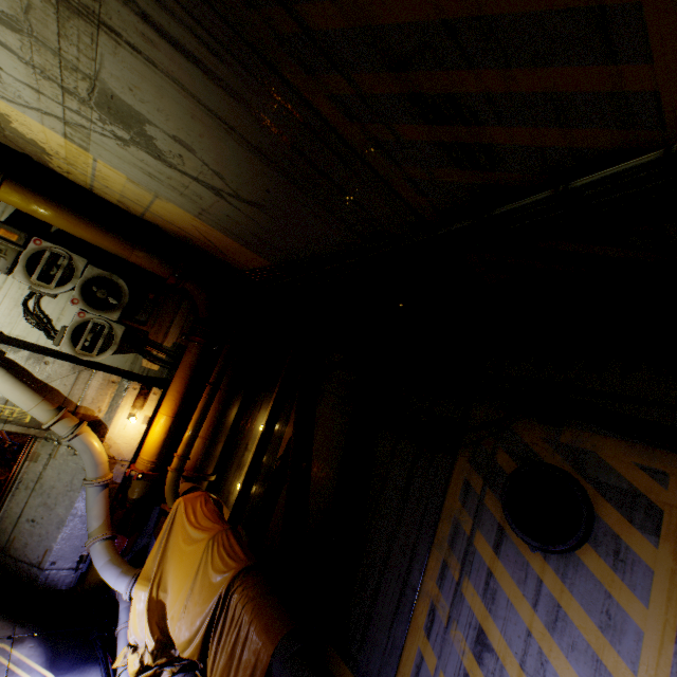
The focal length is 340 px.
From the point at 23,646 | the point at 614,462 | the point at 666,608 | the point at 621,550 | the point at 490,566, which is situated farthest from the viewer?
the point at 23,646

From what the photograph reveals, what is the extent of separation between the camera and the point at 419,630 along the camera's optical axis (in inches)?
153

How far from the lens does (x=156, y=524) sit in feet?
23.4

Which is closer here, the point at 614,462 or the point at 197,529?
the point at 614,462

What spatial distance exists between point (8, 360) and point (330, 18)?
284 inches

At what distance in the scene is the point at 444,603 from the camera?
3.80 m

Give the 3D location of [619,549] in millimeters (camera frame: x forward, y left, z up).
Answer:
(2965, -2460, -1848)

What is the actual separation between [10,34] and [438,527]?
673 centimetres

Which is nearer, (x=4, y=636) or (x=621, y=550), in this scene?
(x=621, y=550)

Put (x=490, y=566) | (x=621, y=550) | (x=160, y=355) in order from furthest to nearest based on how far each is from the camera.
(x=160, y=355) > (x=490, y=566) > (x=621, y=550)

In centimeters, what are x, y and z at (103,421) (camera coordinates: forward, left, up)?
(675, 469, -165)

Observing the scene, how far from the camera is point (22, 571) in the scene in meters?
6.23

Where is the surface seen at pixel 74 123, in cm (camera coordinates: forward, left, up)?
(421, 329, 268)

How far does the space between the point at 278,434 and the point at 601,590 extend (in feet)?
18.7

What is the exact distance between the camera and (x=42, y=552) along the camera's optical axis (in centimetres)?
630

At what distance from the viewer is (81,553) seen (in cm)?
659

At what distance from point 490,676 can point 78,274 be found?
26.6 feet

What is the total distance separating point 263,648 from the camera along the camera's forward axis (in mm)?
3816

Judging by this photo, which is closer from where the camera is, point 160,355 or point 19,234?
point 19,234

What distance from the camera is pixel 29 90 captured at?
3.87m

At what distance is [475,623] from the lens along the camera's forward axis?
352 cm

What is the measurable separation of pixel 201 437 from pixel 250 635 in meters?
4.13

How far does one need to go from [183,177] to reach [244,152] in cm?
149
